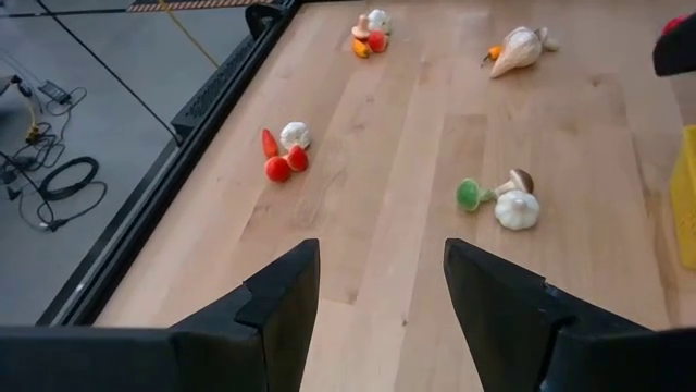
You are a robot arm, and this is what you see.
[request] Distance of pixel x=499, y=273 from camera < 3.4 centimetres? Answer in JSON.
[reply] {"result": false}
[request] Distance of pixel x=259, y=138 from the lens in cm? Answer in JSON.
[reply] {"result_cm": 46.7}
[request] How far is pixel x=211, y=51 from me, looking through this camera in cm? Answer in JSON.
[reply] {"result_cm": 253.3}
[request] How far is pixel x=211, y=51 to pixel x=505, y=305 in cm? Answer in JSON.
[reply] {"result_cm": 288.5}
